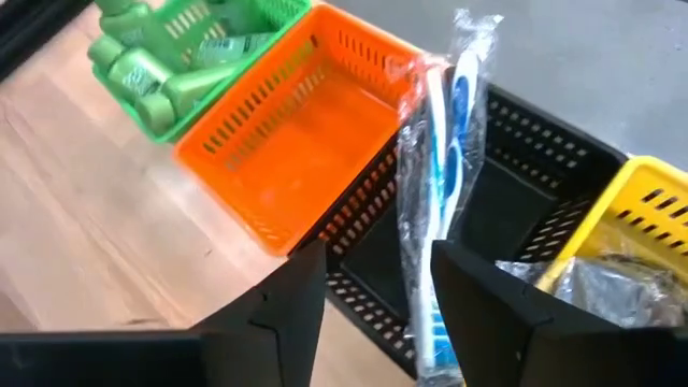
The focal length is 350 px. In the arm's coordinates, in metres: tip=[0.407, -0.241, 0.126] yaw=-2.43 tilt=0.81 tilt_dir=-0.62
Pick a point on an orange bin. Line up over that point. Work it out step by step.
Orange bin: at (287, 138)
Going straight down, the gripper lands at: (407, 288)
Error right in the image ≈ -0.093 m
Error up in the image ≈ 0.126 m
Image right, in the arm's axes = (cos(yaw), sin(yaw)) = (cos(-2.43), sin(-2.43)) = (-0.757, -0.653)
Image up, in the arm's axes = (-sin(yaw), cos(yaw)) = (0.653, -0.757)
Move = error right × image right + error up × image up = -0.093 × (-0.757, -0.653) + 0.126 × (0.653, -0.757) = (0.153, -0.035) m
New position = tip + move = (0.407, -0.241) + (0.153, -0.035) = (0.560, -0.276) m
Distance to move = √(0.153² + (-0.035)²) = 0.157 m
Lined up before the move (within 0.02 m)? 0.157 ≥ 0.02, so no
